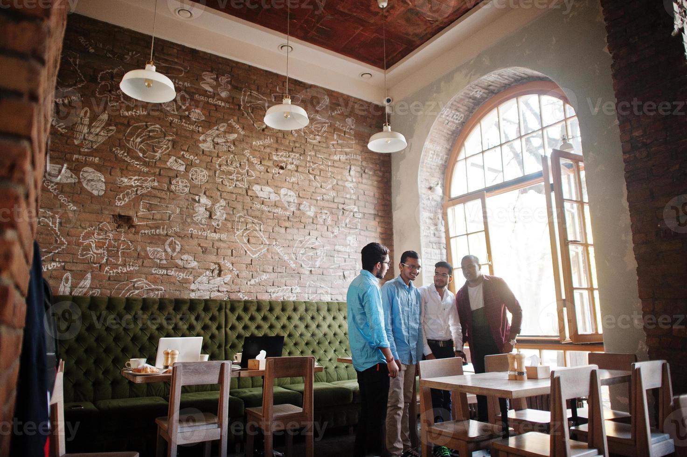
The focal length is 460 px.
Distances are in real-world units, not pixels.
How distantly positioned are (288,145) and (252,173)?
0.75m

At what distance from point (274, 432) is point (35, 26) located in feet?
13.3

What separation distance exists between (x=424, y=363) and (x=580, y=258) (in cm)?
267

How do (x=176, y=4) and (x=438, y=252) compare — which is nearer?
(x=176, y=4)

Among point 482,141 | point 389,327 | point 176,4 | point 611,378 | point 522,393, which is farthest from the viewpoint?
point 482,141

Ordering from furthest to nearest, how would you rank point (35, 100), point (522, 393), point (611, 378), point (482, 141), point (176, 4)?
1. point (482, 141)
2. point (176, 4)
3. point (611, 378)
4. point (522, 393)
5. point (35, 100)

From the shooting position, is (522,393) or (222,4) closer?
(522,393)

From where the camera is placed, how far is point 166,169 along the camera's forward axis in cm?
555

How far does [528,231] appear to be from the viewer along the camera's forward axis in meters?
7.60

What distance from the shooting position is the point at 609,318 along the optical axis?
4.43 m

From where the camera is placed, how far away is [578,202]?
5.01 meters

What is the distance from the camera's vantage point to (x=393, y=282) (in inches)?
163

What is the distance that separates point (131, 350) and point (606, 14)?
574cm

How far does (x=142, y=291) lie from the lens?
5.16 m

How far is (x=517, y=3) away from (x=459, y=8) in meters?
0.71

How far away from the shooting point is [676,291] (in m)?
3.59

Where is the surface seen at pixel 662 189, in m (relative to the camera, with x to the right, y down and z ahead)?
(2.62, -0.32, 3.75)

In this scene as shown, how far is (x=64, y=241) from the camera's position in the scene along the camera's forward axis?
191 inches

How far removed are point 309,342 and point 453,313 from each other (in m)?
2.00

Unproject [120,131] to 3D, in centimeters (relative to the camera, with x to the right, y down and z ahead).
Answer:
(-261, -114, 534)

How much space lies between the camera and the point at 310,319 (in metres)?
6.02

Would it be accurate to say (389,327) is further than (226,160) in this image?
No

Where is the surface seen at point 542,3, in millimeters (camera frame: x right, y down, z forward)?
(2407, -2720, 5508)
